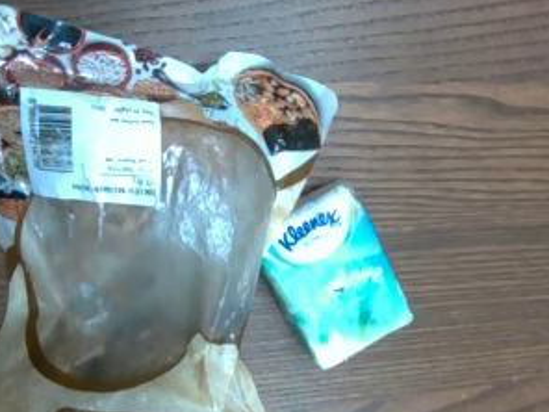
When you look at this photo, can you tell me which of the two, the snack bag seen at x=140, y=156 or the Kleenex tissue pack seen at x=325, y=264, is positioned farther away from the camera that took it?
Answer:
The Kleenex tissue pack.
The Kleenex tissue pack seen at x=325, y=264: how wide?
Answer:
Roughly 5.2 centimetres.
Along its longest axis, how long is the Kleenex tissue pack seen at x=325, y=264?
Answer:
Roughly 7.3 centimetres.
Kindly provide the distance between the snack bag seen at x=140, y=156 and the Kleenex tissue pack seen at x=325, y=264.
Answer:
Roughly 9.8 centimetres.
